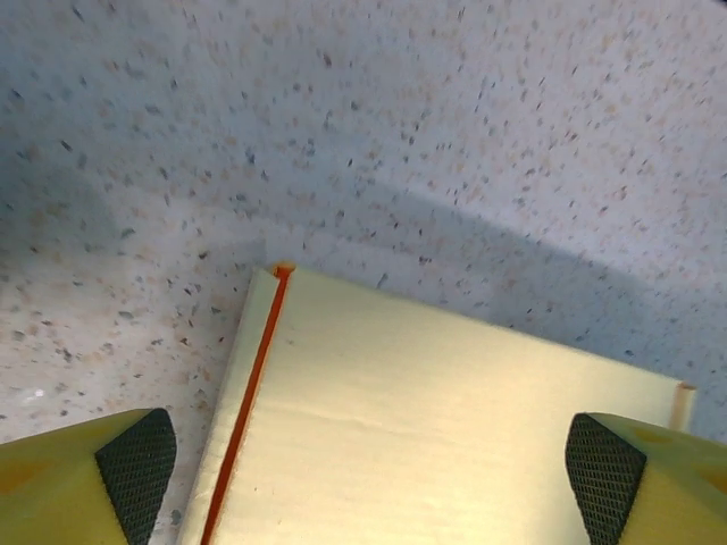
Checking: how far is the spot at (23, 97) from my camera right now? 5.1 inches
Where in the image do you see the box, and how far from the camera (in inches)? (443, 420), 4.8 inches
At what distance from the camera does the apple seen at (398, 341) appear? I can't see the apple here.
